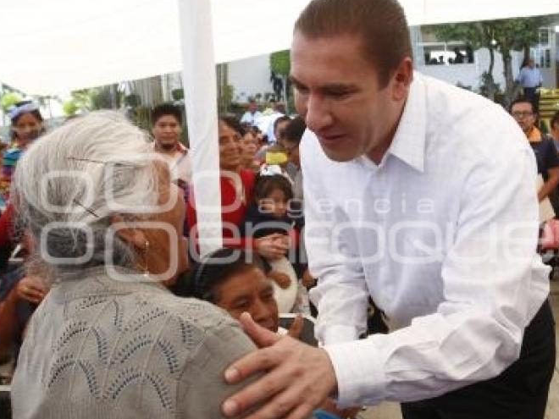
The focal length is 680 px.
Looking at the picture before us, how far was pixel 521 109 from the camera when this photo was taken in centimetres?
666

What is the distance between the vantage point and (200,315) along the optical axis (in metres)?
1.12

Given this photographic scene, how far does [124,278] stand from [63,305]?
0.39 ft

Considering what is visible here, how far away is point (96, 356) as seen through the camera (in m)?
1.10

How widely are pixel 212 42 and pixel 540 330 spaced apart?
7.63ft

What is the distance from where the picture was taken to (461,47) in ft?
98.9

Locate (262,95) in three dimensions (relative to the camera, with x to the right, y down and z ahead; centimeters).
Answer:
(-87, -600, 3553)

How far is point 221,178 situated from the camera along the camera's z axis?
4.09 metres

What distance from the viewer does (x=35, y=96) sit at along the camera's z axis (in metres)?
6.10

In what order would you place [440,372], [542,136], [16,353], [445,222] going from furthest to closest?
[542,136], [16,353], [445,222], [440,372]

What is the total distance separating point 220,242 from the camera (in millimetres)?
3604

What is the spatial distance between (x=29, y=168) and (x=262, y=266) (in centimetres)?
177

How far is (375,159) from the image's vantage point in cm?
174

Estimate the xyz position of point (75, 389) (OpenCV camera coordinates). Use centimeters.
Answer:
(-33, 30, 111)

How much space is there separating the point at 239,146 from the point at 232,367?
134 inches

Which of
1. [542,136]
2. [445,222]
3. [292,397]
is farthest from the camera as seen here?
[542,136]

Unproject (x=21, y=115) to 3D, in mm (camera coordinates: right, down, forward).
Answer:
(-1927, -702, 5055)

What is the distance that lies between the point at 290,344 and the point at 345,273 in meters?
0.84

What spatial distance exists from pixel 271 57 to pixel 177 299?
30.9 m

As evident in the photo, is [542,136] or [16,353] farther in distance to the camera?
[542,136]

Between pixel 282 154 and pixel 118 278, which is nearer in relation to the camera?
pixel 118 278

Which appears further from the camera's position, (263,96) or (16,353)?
(263,96)

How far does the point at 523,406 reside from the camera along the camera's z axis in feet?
6.06
